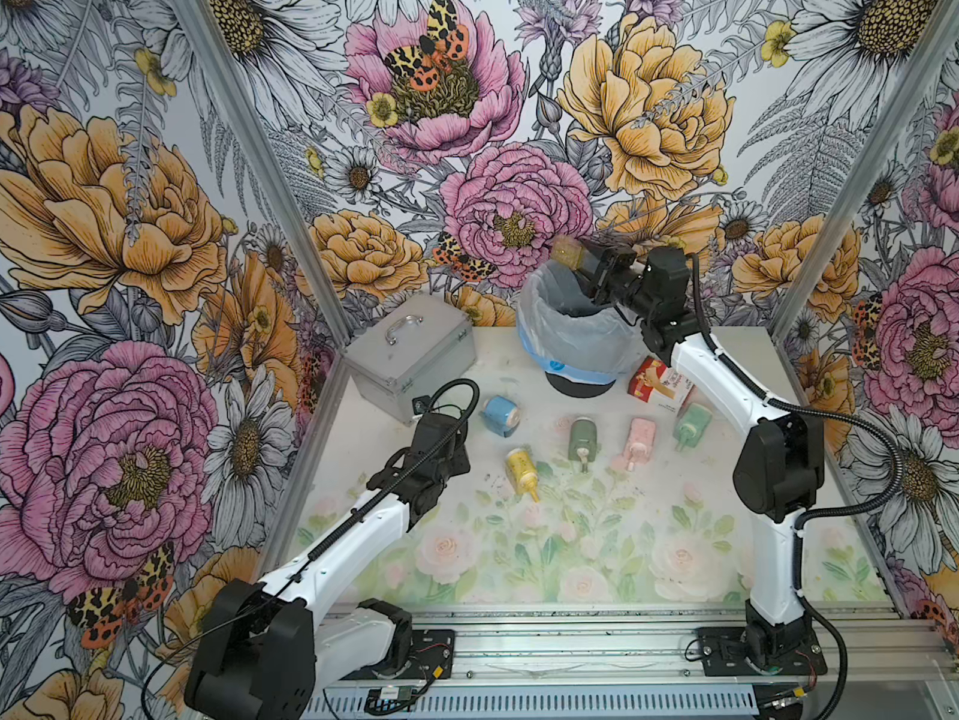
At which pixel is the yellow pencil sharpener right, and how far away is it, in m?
(522, 473), 0.882 m
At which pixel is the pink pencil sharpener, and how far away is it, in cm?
(638, 449), 93.8 cm
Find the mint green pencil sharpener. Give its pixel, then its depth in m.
(690, 428), 0.961 m
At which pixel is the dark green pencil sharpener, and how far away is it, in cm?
(584, 446), 92.8 cm
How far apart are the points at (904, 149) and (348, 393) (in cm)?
126.1
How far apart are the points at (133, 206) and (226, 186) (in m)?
0.207
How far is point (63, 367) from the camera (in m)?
0.537
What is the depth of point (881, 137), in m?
0.867
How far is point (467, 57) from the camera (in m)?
0.792
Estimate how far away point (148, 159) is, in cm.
65.1
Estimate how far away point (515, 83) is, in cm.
82.5
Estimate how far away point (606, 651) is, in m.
0.772
